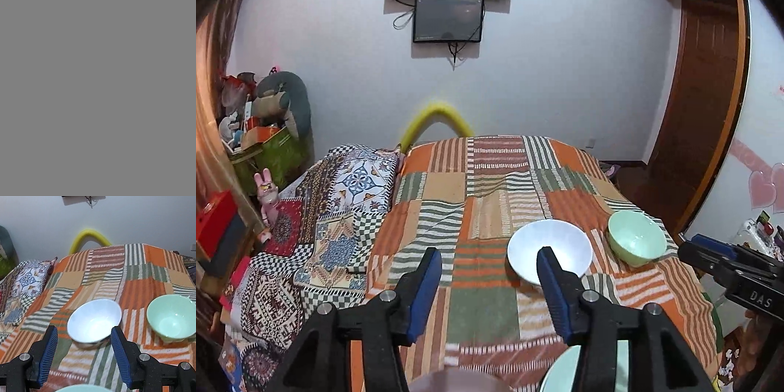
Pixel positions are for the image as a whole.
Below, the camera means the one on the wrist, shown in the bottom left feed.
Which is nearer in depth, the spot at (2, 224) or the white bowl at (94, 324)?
The white bowl at (94, 324).

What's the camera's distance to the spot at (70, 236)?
55.8 inches.

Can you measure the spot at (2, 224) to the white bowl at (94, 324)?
66.4 inches.

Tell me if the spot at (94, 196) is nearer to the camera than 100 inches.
Yes.

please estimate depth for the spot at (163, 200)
43.8 inches.

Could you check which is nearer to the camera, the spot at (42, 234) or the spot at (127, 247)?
The spot at (127, 247).

